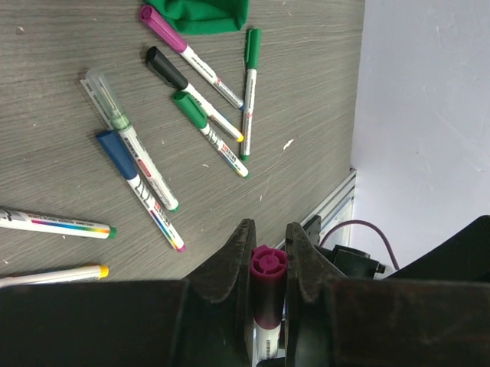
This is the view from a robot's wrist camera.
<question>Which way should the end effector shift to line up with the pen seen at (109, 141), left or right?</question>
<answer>Left.</answer>
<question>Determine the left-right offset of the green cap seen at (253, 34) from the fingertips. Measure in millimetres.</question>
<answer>18 mm to the left.</answer>
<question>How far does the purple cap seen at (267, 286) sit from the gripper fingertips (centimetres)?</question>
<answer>4.9 cm.</answer>
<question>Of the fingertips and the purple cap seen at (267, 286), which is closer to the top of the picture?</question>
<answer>The fingertips.</answer>
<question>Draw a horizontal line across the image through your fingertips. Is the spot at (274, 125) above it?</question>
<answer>Yes.</answer>
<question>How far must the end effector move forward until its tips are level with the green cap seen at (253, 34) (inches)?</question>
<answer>10.1 in.</answer>
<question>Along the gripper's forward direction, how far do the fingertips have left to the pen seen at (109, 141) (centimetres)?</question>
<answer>8.8 cm.</answer>
